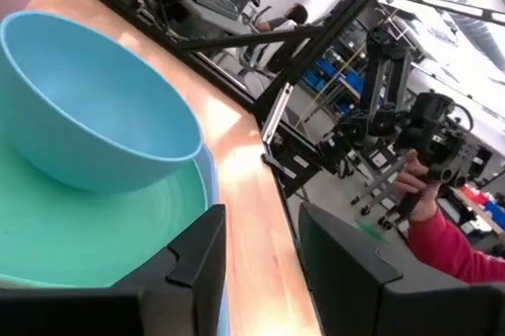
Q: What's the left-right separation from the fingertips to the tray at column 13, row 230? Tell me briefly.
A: 13.8 centimeters to the left, approximately.
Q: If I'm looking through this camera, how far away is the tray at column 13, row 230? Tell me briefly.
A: Close to 19.3 centimeters.
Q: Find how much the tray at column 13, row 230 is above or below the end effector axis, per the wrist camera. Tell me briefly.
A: It's 5.2 centimeters down.
